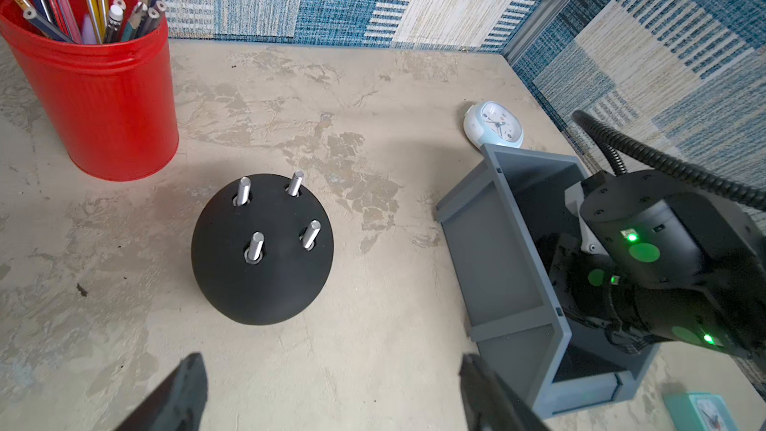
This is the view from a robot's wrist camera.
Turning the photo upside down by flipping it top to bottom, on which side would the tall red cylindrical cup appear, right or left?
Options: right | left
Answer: left
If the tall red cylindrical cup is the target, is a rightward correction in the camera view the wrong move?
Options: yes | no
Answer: yes
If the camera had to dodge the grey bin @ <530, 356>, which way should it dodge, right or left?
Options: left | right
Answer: left
